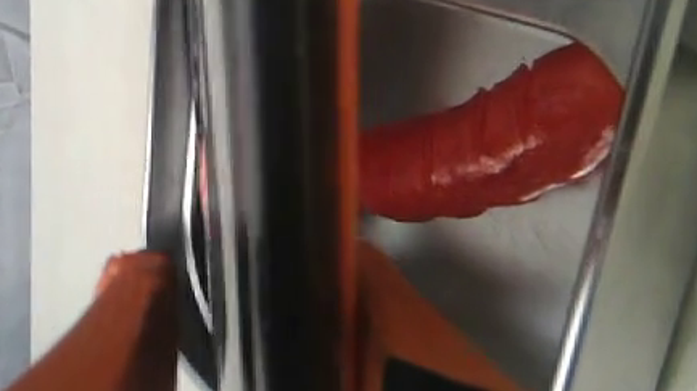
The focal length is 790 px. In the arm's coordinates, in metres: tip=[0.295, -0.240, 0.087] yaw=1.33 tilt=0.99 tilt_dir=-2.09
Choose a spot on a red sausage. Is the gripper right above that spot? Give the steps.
Red sausage: at (535, 132)
Going straight down, the gripper lands at: (647, 206)
Offset right in the picture ≈ -0.013 m
Offset up in the picture ≈ 0.018 m
Picture right, in the arm's axes = (cos(yaw), sin(yaw)) = (cos(1.33), sin(1.33)) = (0.238, 0.971)
Picture up, in the arm's axes = (-sin(yaw), cos(yaw)) = (-0.971, 0.238)
Move = offset right × picture right + offset up × picture up = -0.013 × (0.238, 0.971) + 0.018 × (-0.971, 0.238) = (-0.021, -0.008) m
Target = tip + move = (0.295, -0.240) + (-0.021, -0.008) = (0.274, -0.248) m
Length of the move = √((-0.021)² + (-0.008)²) = 0.022 m
Lined up (within 0.02 m)? 0.022 ≥ 0.02, so no
